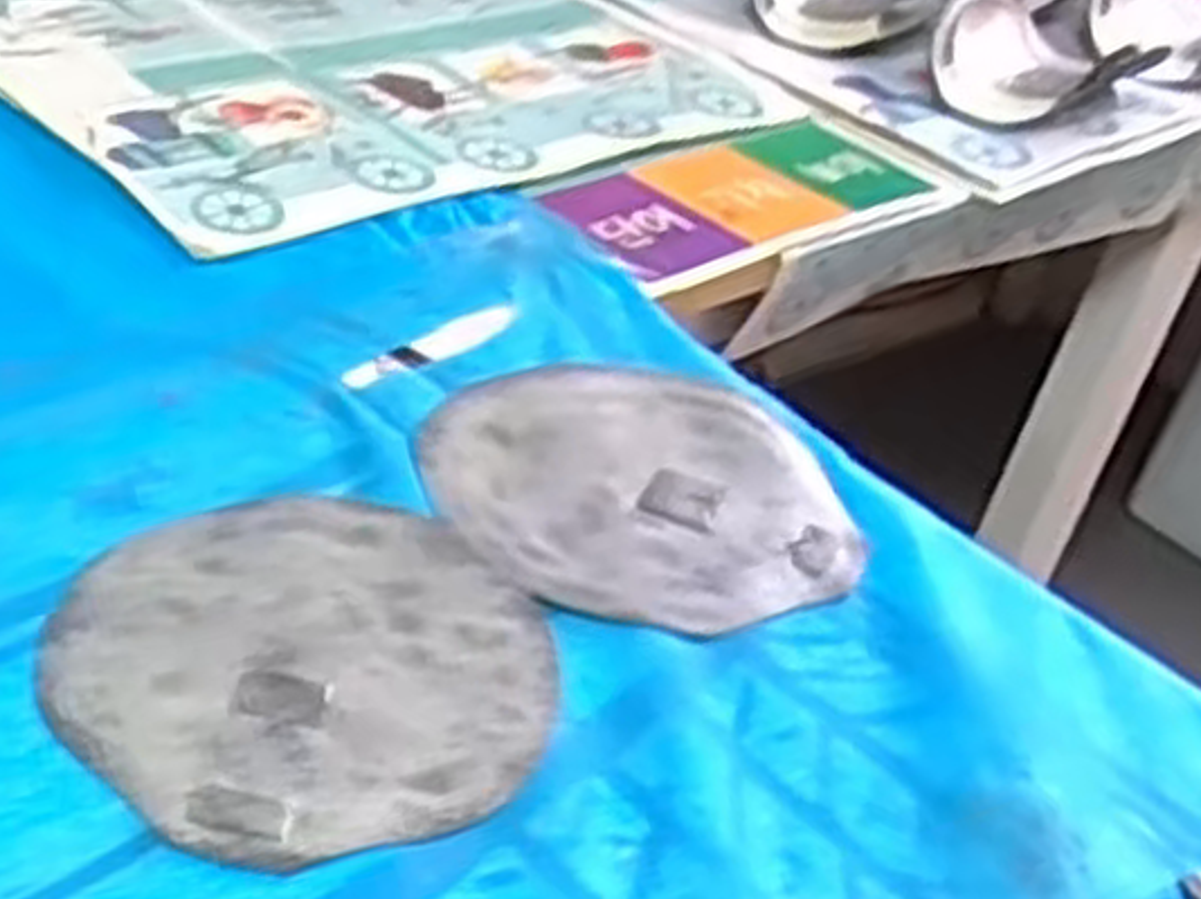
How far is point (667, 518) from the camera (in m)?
0.556
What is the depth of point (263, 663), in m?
0.476
